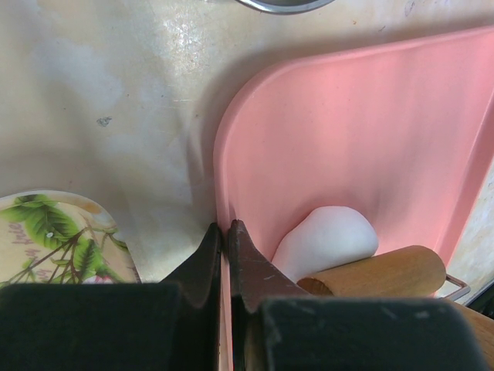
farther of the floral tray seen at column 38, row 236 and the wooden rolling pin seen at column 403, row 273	the wooden rolling pin
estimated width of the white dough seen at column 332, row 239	2.9 cm
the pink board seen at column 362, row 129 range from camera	16.9 cm
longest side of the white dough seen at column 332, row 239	5.3 cm
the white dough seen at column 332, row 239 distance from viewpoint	16.3 cm
